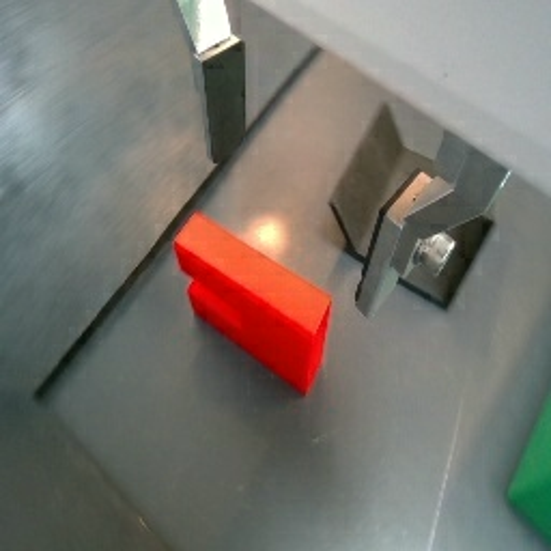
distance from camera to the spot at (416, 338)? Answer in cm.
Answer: The spot at (416, 338) is at a depth of 24.9 cm.
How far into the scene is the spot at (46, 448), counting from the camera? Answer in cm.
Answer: From where the picture was taken, the spot at (46, 448) is about 19.9 cm away.
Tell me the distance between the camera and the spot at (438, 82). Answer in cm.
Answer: The spot at (438, 82) appears at a camera distance of 6.4 cm.
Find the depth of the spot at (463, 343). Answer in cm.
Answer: The camera is separated from the spot at (463, 343) by 24.6 cm.
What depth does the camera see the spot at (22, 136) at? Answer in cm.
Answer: The distance from the camera to the spot at (22, 136) is 23.6 cm.
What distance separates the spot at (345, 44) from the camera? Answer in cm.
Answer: Looking through the camera, the spot at (345, 44) is about 7.4 cm away.
